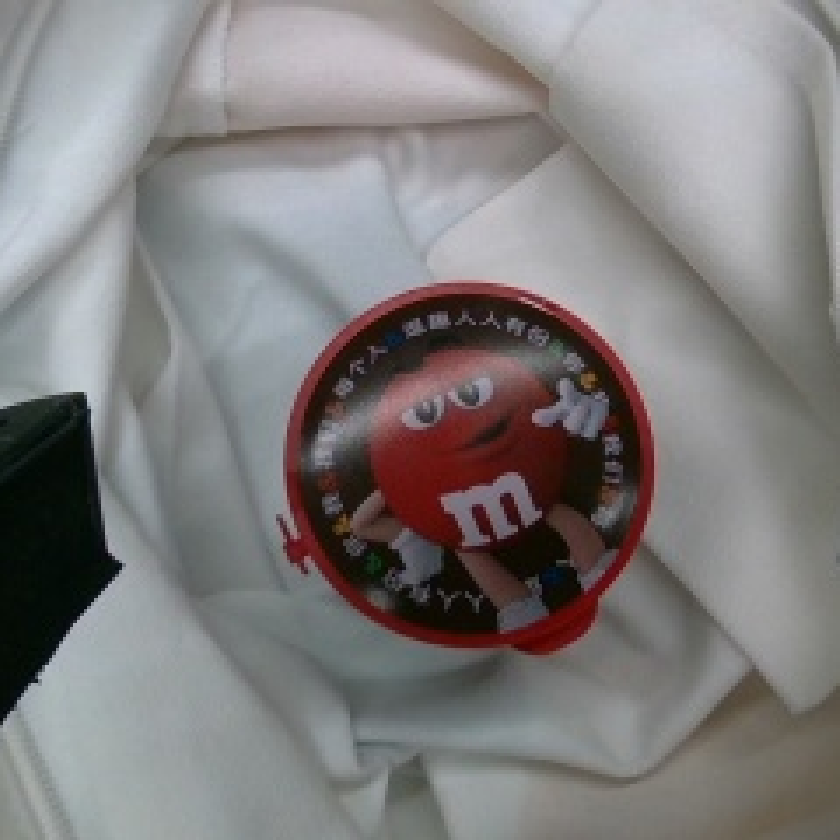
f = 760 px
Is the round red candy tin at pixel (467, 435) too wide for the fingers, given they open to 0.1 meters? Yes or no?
No
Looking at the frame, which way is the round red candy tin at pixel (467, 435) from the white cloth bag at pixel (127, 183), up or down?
down
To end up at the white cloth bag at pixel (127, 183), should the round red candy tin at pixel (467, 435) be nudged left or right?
left
